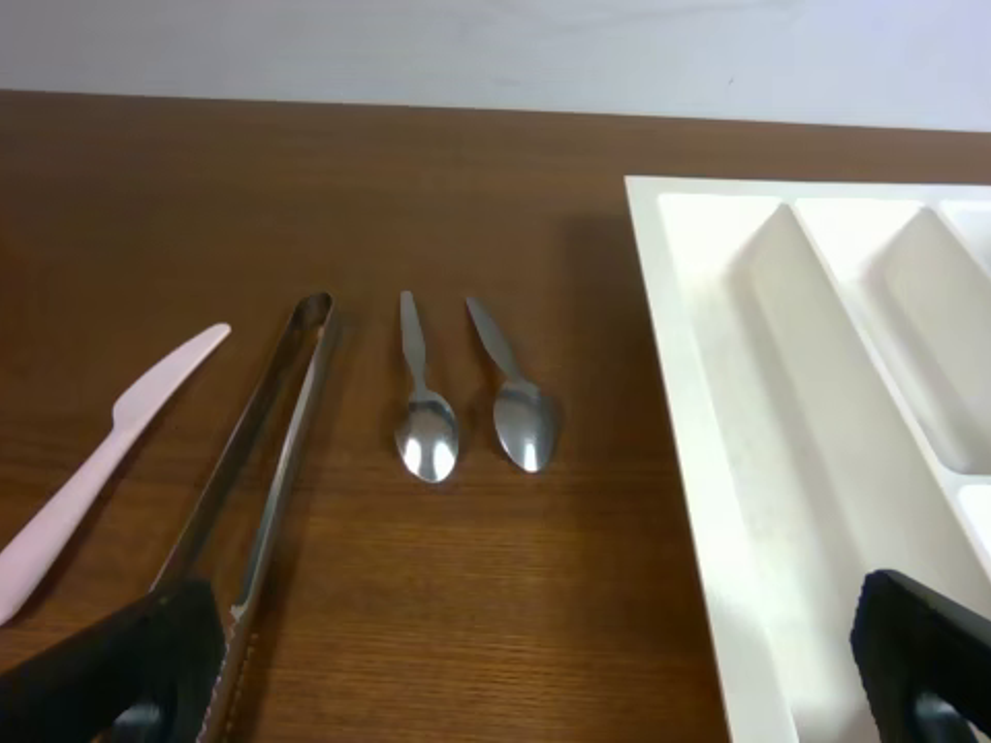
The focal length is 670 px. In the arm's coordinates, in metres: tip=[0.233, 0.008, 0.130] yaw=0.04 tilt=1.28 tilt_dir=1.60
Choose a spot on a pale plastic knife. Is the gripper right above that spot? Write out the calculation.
Pale plastic knife: at (1, 589)
Going straight down, the gripper lands: below the image
Gap right in the image ≈ -0.190 m
Gap up in the image ≈ 0.075 m
Image right, in the arm's axes = (cos(yaw), sin(yaw)) = (cos(0.04), sin(0.04)) = (0.999, 0.040)
Image up, in the arm's axes = (-sin(yaw), cos(yaw)) = (-0.040, 0.999)
Move = gap right · image right + gap up · image up = -0.190 · (0.999, 0.040) + 0.075 · (-0.040, 0.999) = (-0.193, 0.067) m
Goal = tip + move = (0.233, 0.008) + (-0.193, 0.067) = (0.040, 0.075) m
Length of the move = √((-0.193)² + 0.067²) = 0.204 m
Lined up (within 0.02 m)? 0.204 ≥ 0.02, so no
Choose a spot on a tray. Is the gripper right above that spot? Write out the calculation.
Tray: at (934, 353)
Going straight down, the gripper lands: below the image
Gap right in the image ≈ 0.212 m
Gap up in the image ≈ 0.223 m
Image right, in the arm's axes = (cos(yaw), sin(yaw)) = (cos(0.04), sin(0.04)) = (0.999, 0.040)
Image up, in the arm's axes = (-sin(yaw), cos(yaw)) = (-0.040, 0.999)
Move = gap right · image right + gap up · image up = 0.212 · (0.999, 0.040) + 0.223 · (-0.040, 0.999) = (0.203, 0.231) m
Goal = tip + move = (0.233, 0.008) + (0.203, 0.231) = (0.436, 0.239) m
Length of the move = √(0.203² + 0.231²) = 0.308 m
Lined up (within 0.02 m)? 0.308 ≥ 0.02, so no
